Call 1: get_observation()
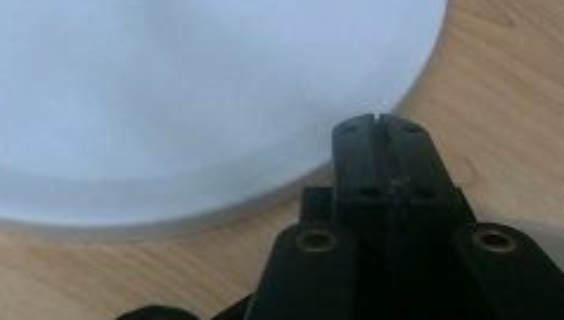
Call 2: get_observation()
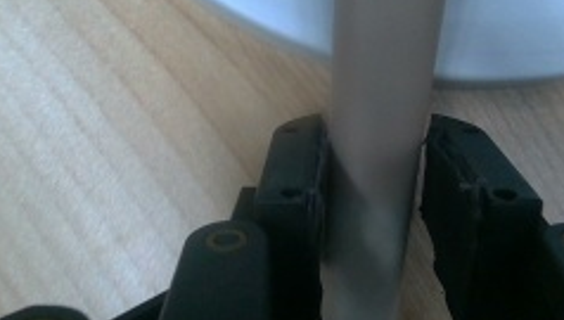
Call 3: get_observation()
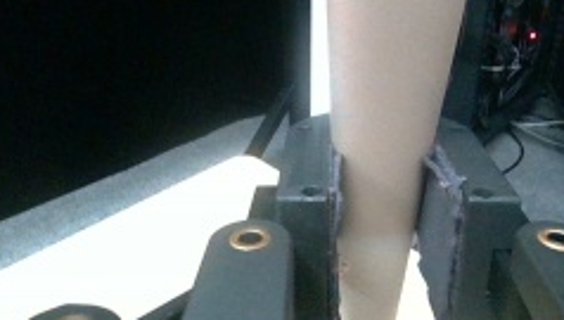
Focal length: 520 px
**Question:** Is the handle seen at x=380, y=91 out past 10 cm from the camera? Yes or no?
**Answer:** No

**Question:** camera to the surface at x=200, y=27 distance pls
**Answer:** 153.7 cm

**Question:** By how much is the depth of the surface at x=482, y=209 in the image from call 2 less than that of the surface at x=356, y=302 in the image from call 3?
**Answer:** 4.3 cm

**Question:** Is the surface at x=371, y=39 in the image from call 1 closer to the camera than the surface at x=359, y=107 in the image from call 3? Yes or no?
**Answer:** No

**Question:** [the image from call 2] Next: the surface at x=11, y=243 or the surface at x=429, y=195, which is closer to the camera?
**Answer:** The surface at x=429, y=195

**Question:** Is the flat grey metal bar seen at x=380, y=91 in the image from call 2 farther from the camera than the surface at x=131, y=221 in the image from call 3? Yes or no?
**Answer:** No

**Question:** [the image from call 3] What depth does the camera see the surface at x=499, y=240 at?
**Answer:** 7.6 cm

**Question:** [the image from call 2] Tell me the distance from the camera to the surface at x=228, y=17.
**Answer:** 10.7 cm

